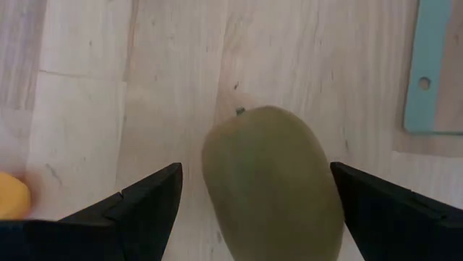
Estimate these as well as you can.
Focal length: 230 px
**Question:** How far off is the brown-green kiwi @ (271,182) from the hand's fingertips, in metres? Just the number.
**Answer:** 0.024

